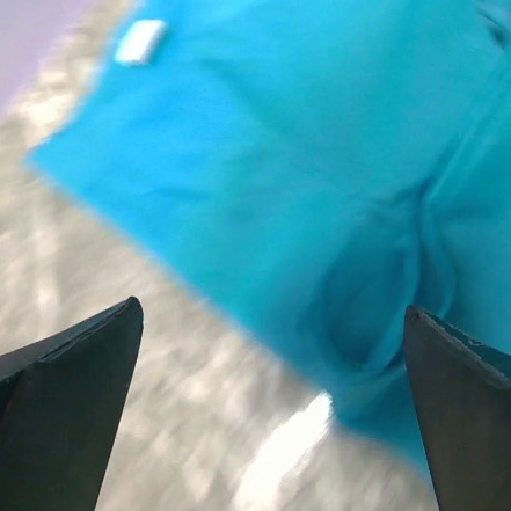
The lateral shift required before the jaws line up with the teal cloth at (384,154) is 4.9 centimeters to the right.
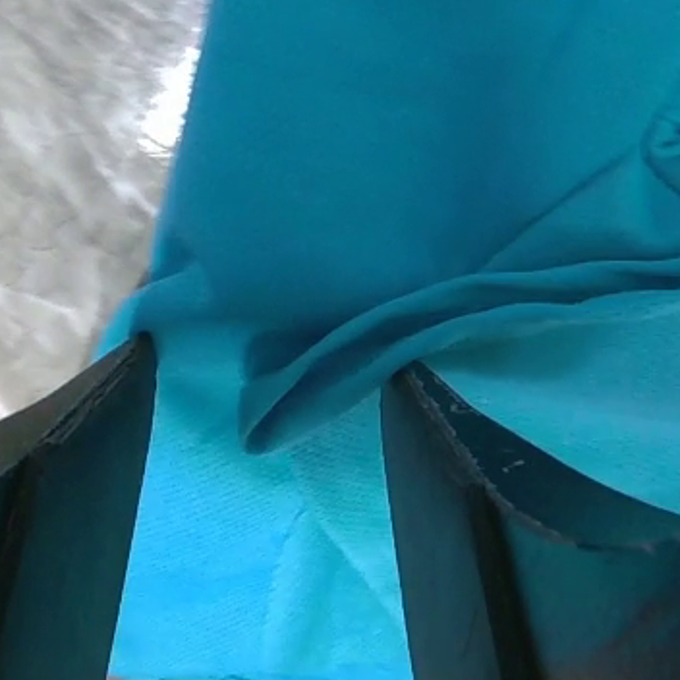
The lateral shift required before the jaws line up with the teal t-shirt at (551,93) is 4.8 centimeters to the right.
